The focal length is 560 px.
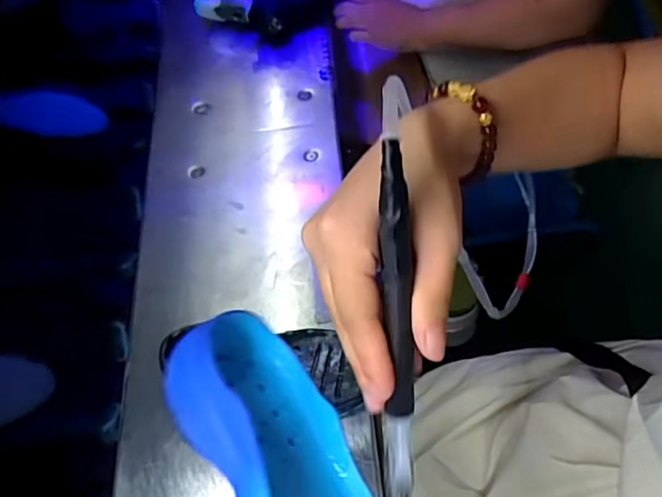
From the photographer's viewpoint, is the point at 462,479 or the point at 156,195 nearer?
the point at 462,479

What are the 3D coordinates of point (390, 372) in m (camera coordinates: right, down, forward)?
(0.027, 0.054, 0.237)

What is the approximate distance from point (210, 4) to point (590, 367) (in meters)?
0.698

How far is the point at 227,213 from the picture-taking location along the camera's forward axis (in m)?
0.679

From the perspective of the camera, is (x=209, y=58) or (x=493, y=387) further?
(x=209, y=58)

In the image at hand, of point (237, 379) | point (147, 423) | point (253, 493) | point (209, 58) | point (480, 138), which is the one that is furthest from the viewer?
point (209, 58)

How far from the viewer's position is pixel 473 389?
49.1cm

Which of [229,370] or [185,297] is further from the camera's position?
[185,297]

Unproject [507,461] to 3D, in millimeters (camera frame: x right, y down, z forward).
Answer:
(137, 165, 411)

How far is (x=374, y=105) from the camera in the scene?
0.912 m

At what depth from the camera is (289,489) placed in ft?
0.932

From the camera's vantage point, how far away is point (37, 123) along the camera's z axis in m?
0.809

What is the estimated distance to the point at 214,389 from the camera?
29.2cm

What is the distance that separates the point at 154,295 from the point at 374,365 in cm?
44.9

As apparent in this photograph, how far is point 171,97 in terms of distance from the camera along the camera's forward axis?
804 millimetres

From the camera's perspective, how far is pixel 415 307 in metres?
0.235

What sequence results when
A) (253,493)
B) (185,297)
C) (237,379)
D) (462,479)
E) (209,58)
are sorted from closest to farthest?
(253,493) < (237,379) < (462,479) < (185,297) < (209,58)

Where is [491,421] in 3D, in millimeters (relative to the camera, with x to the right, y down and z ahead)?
(140, 150, 462)

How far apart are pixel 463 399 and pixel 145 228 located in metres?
0.416

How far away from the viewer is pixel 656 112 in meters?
0.289

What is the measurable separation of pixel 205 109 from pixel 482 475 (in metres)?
0.574

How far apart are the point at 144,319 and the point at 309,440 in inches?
13.74

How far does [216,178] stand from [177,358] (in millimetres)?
429
